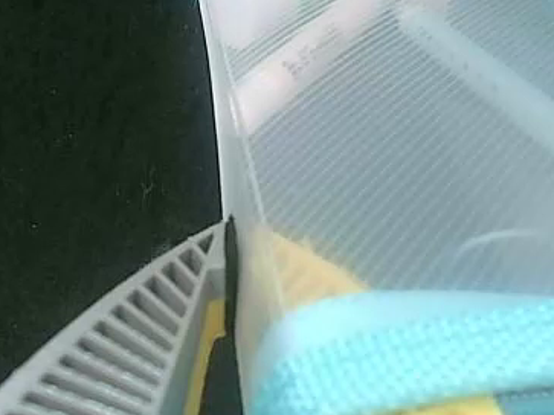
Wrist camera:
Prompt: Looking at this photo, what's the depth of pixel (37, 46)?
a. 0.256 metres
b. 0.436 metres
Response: a. 0.256 metres

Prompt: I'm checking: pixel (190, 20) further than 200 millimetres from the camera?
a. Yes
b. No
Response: a. Yes

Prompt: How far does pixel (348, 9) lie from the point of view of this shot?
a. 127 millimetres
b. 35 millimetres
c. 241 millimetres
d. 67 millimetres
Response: c. 241 millimetres

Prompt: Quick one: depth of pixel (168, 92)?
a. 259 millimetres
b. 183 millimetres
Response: a. 259 millimetres

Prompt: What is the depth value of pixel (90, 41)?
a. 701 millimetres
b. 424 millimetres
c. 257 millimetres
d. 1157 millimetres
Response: c. 257 millimetres

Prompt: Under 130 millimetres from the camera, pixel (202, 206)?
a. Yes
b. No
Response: b. No

